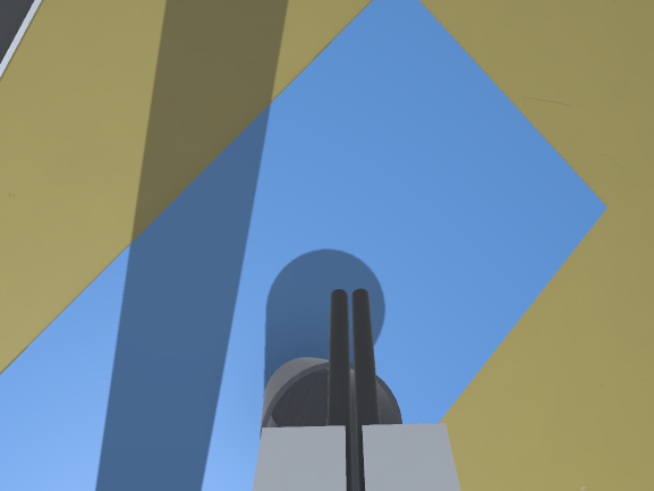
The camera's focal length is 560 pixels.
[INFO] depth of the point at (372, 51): 39 cm
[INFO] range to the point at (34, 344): 33 cm
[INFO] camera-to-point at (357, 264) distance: 38 cm
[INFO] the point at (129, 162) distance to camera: 35 cm
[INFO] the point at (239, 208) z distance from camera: 36 cm
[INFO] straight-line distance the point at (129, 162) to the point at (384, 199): 17 cm
